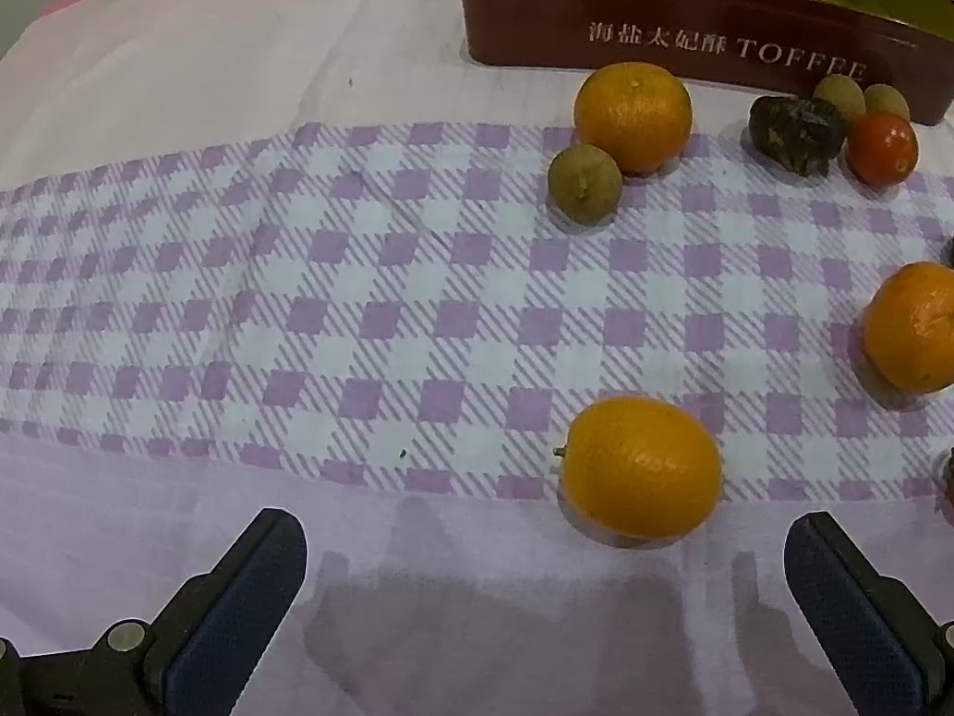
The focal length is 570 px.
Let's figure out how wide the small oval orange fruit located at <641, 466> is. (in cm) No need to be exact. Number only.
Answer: 4
